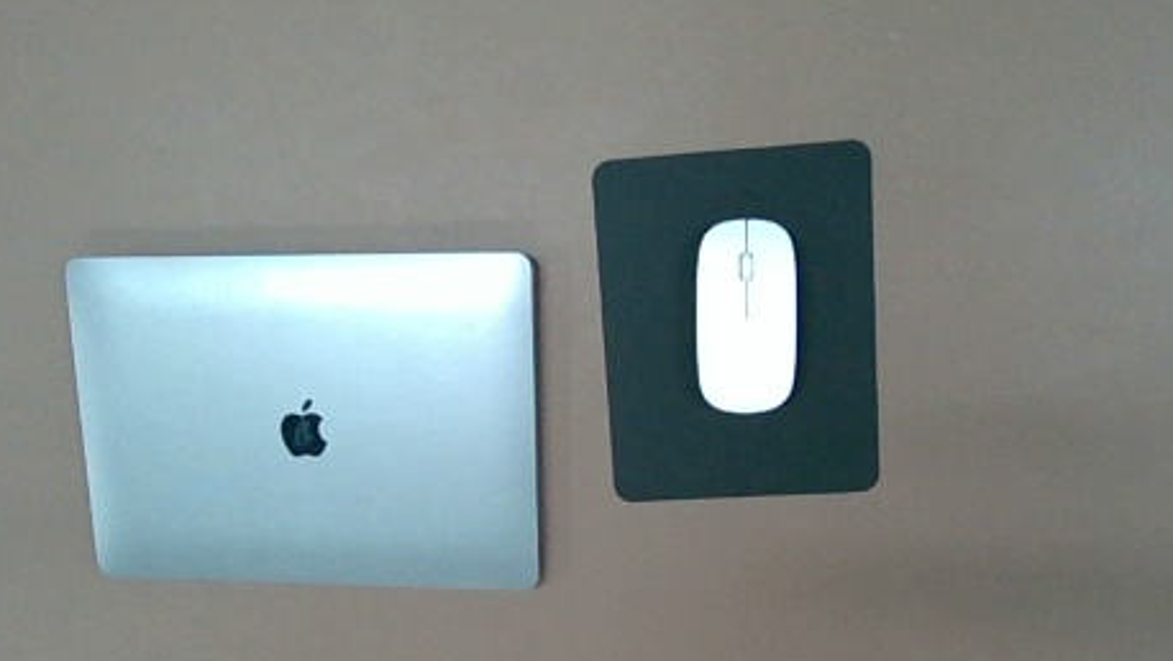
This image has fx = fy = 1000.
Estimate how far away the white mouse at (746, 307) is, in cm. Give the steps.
Actual size ≈ 11.5 cm
Endpoints: (746, 219), (746, 413)
Size in pixels = 413 - 219 = 194 px
Distance from the camera = focal length × actual size / size in pixels = 1000 × 11.5 / 194 = 59.3 cm
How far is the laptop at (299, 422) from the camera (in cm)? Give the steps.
Actual size ≈ 30.4 cm
Endpoints: (82, 425), (533, 419)
Size in pixels = √((533 - 82)² + (425 - 419)²) = 451 px
Distance from the camera = focal length × actual size / size in pixels = 1000 × 30.4 / 451 = 67.4 cm
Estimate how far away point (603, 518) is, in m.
0.64
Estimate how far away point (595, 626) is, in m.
0.65
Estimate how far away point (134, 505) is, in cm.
66.3
